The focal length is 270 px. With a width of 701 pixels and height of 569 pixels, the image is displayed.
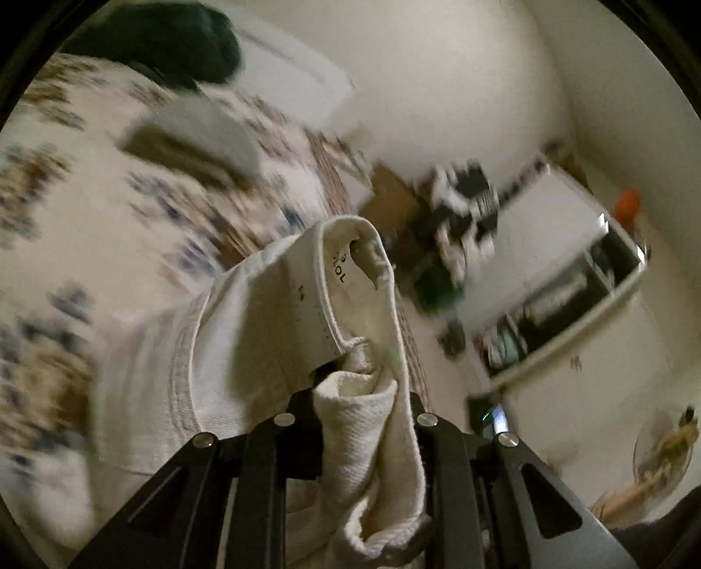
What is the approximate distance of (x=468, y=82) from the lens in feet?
4.936

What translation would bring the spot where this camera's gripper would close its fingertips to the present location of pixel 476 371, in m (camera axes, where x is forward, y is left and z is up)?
(2.251, -1.245, -0.701)

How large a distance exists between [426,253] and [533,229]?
1.387m

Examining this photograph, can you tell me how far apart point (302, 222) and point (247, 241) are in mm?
191

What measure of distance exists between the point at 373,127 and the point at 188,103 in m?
1.698

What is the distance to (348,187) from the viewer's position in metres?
1.680

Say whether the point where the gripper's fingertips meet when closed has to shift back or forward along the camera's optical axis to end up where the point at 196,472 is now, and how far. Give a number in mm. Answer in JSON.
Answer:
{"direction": "back", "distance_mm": 81}

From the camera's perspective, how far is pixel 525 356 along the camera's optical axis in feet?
6.860

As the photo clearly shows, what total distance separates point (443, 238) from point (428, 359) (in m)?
0.868

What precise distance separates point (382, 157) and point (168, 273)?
6.918 feet

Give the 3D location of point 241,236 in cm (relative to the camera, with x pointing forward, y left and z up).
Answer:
(40.7, 18.0, 10.0)

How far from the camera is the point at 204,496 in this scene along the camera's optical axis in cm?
4.4

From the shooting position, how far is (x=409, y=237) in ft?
6.853

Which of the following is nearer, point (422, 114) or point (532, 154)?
point (422, 114)

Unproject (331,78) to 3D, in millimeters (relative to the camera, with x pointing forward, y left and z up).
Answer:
(1326, 134, 1450)

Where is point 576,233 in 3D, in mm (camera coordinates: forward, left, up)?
(1862, -2184, 627)

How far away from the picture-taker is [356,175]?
165.9 centimetres

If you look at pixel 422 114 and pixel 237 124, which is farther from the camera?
pixel 422 114

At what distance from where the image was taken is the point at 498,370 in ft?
7.402

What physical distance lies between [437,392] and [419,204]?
54.48 inches

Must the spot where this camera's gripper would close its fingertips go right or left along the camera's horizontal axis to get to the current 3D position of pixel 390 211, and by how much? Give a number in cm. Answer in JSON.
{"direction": "right", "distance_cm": 30.2}

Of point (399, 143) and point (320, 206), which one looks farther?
point (399, 143)

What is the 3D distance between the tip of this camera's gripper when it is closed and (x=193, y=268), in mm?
283

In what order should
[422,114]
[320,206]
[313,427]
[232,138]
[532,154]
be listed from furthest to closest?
[532,154] > [422,114] > [320,206] > [232,138] > [313,427]

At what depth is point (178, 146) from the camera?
350 mm

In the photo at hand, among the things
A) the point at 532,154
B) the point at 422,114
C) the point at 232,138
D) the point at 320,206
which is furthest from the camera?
the point at 532,154

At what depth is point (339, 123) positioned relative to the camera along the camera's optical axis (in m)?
1.657
